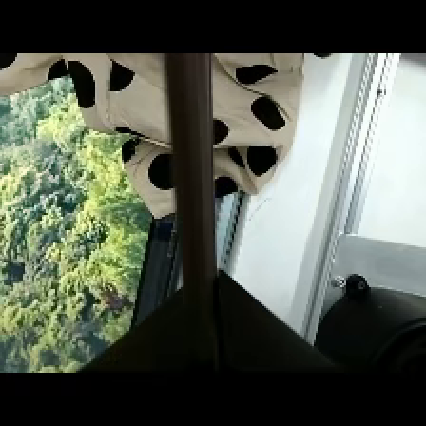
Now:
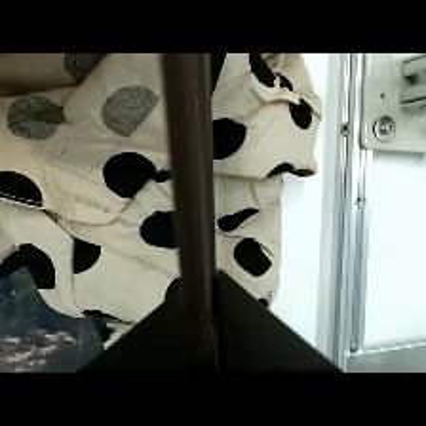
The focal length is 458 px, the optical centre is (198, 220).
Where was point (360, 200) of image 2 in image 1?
[381, 92]
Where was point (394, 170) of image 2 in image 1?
[423, 69]
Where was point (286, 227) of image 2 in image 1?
[306, 104]
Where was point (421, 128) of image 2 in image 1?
out of view
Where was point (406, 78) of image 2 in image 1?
out of view
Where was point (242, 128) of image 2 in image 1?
out of view
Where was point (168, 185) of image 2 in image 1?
hidden
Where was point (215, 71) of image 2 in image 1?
out of view
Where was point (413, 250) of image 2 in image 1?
out of view
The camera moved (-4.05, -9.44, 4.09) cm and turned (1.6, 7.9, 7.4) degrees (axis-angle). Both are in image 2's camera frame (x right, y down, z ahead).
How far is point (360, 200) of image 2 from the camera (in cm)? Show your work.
Same point in image 1: (381, 92)
Lens distortion: small
With the camera's turn undone = (381, 92) rotated by (-1.6, -7.9, -7.4) degrees = (294, 93)
Shift in y = 93 − 200 = -107 px
Pixels from centre = 93 − 220 = -127 px
Depth = (focal length × move down − pixels from centre × move ahead) ÷ shift = (458 × (-9.44) − (-127) × 4.09) ÷ (-107) = (-4323.52 − (-519.43)) ÷ (-107) = -3804.09 ÷ (-107) = 35.6 cm
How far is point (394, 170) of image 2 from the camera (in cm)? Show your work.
Same point in image 1: (423, 69)
Lens distortion: small
With the camera's turn undone = (423, 69) rotated by (-1.6, -7.9, -7.4) degrees = (329, 68)
Shift in y = 68 − 170 = -102 px
Pixels from centre = 68 − 220 = -152 px
Depth = (focal length × move down − pixels from centre × move ahead) ÷ shift = (458 × (-9.44) − (-152) × 4.09) ÷ (-102) = (-4323.52 − (-621.68)) ÷ (-102) = -3701.84 ÷ (-102) = 36.3 cm
